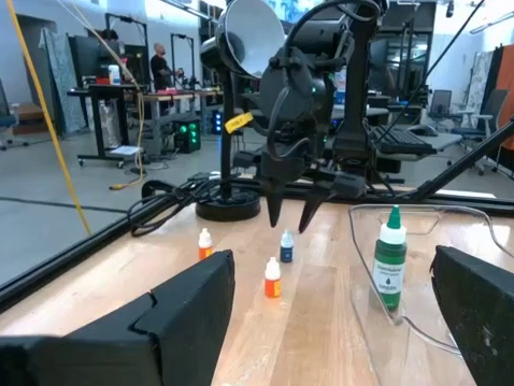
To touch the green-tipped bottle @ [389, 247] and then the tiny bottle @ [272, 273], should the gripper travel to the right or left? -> left
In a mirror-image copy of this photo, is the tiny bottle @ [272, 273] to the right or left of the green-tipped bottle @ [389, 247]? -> right
